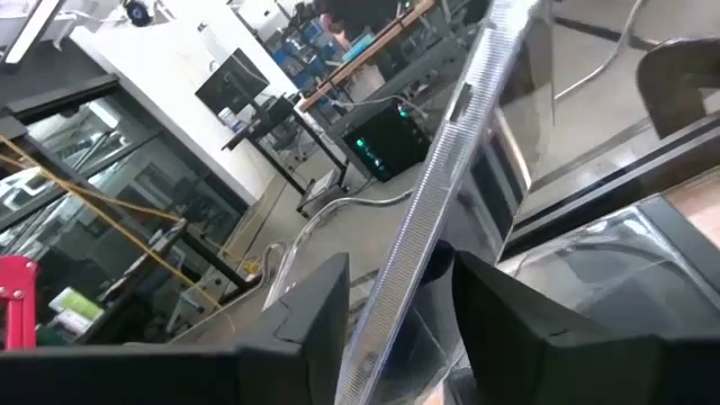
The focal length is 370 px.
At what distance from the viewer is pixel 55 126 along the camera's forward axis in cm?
365.2

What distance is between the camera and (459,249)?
11.3cm

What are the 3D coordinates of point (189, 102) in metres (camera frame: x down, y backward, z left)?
(-1.223, -4.362, 2.121)

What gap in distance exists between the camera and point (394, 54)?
2764 millimetres

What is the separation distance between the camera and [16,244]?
3.08 metres

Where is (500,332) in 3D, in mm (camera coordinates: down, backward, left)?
(26, -74, -27)

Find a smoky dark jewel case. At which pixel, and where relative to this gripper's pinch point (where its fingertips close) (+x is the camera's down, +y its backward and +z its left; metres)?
(433,214), offset (-0.016, 0.015, -0.007)

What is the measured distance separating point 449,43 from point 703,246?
2804 millimetres

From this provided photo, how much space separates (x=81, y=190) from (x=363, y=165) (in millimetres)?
2827

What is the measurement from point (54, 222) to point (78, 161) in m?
0.71

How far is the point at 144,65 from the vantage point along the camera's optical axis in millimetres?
4143

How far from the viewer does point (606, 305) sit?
7.00 inches

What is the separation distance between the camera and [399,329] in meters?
0.10

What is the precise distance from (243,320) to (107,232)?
1.79 metres

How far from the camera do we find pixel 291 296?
75mm

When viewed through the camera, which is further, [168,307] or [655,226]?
[168,307]

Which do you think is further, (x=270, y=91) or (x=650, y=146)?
(x=270, y=91)
